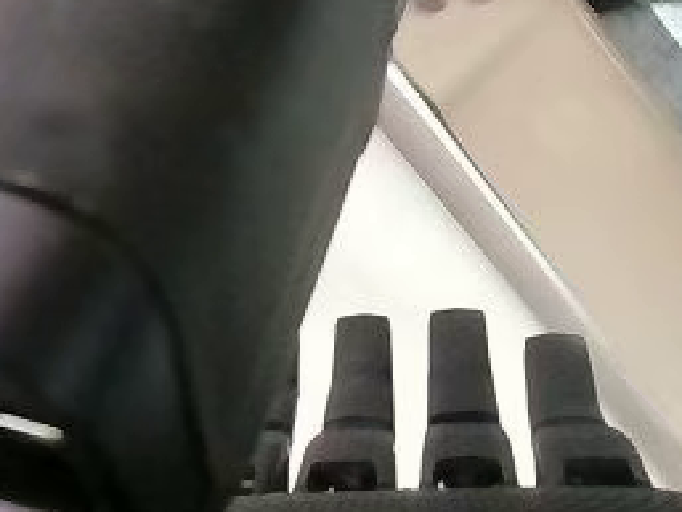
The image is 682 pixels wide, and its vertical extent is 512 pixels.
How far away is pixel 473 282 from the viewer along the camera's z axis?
11.65 inches

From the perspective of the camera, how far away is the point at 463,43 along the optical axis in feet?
1.18

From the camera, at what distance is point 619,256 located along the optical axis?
0.35m

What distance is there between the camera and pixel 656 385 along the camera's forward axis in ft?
1.18

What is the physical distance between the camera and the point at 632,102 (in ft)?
1.13

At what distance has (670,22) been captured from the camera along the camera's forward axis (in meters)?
0.52

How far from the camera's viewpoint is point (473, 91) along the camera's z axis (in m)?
0.36

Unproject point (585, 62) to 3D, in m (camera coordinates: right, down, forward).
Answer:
(0.105, -0.083, 0.349)

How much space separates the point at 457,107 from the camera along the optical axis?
0.36 m

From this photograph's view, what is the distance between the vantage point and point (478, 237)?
31.4 cm
